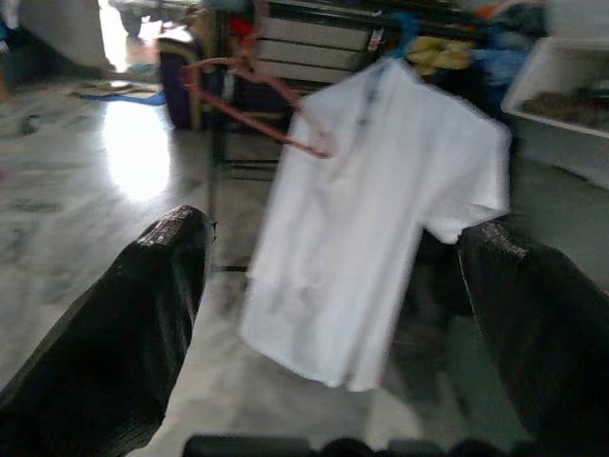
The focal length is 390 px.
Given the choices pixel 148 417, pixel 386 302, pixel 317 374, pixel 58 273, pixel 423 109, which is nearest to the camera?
pixel 148 417

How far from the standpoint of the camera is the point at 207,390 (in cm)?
86.6

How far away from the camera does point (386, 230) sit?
26.77 inches

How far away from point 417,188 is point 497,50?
613 mm

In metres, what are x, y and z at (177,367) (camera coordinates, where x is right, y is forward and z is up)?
(-0.026, 0.078, -0.029)

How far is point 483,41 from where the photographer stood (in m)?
0.98

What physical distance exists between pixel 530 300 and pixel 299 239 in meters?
0.73

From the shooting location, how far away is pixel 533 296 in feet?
0.24

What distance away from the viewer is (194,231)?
3.54 inches

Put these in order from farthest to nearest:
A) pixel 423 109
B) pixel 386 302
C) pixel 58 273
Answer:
1. pixel 58 273
2. pixel 386 302
3. pixel 423 109

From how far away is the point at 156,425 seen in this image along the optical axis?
7.6 cm

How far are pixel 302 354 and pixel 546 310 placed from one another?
86.6cm

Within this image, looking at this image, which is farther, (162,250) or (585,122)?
(585,122)

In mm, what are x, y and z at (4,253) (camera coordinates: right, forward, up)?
(-895, 1138, -87)

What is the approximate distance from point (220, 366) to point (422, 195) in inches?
24.69

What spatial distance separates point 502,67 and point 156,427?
1.13 metres

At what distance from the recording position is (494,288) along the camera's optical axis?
0.280 feet

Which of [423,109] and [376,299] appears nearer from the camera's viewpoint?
[423,109]

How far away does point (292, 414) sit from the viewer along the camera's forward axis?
2.776 feet

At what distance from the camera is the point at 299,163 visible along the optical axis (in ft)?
2.50

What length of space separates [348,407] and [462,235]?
0.88 meters

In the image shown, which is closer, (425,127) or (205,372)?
(425,127)

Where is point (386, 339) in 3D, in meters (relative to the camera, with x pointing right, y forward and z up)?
(0.157, 0.744, -0.223)
